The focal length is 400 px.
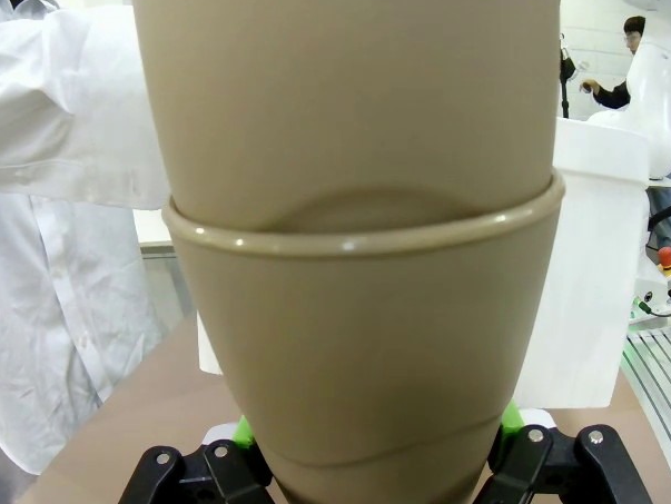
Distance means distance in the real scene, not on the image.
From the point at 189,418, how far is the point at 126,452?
0.080 meters

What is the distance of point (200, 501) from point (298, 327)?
0.065 meters

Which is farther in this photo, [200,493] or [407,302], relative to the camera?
[200,493]

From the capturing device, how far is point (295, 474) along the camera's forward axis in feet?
0.284

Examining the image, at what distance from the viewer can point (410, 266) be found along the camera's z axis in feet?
0.191

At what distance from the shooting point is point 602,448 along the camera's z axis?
2.98 inches

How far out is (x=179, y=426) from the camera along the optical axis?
1.235 ft

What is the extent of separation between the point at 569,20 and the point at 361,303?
3.591 meters

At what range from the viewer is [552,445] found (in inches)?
3.41

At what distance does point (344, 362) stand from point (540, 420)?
0.242ft

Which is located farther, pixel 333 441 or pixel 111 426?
pixel 111 426

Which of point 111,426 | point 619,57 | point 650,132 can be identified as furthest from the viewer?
point 619,57

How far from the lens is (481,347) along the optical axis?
0.228ft

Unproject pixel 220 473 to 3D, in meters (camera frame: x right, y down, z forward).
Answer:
(-0.028, 0.054, 0.086)

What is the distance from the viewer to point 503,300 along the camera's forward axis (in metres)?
0.066

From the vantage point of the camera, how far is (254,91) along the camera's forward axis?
5.1 cm

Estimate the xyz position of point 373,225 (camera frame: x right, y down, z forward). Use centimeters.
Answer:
(0.5, -0.4, 5.8)

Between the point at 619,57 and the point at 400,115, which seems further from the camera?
the point at 619,57

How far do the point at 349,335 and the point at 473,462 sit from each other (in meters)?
0.058

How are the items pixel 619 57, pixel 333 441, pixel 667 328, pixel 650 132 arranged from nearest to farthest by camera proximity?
pixel 333 441 < pixel 650 132 < pixel 667 328 < pixel 619 57

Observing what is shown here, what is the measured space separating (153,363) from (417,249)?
52.8 cm

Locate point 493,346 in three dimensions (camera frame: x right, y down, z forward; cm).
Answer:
(3.0, 1.8, 7.1)

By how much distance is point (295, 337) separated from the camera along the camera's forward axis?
0.213 ft
